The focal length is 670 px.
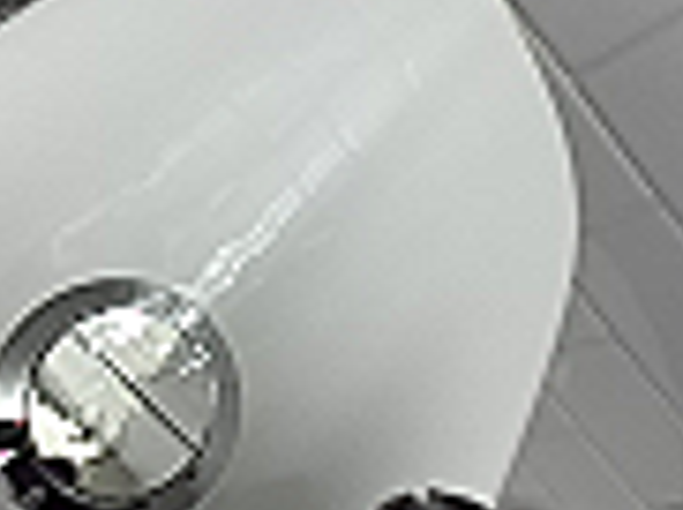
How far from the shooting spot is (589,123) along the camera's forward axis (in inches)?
13.46

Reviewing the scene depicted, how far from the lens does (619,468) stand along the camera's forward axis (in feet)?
1.641

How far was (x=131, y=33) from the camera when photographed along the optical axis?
195mm

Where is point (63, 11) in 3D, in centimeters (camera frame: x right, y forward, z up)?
(-7.9, 18.5, 6.9)

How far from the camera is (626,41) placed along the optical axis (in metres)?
0.310

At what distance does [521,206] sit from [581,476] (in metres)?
0.355

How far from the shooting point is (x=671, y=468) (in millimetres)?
470

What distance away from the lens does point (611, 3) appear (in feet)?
0.998

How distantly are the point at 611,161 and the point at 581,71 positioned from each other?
49mm

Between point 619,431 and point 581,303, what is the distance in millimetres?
118

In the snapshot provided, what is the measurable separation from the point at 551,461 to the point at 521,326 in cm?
34.4

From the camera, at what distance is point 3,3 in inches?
7.99

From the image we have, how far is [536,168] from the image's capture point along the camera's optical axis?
26.1 cm

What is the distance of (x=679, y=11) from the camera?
292 mm

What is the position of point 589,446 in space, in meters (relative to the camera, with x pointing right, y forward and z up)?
(0.178, 0.500, -0.139)

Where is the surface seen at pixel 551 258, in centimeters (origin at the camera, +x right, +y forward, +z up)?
(7.6, 25.1, -0.1)

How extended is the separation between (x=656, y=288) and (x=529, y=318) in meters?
0.173
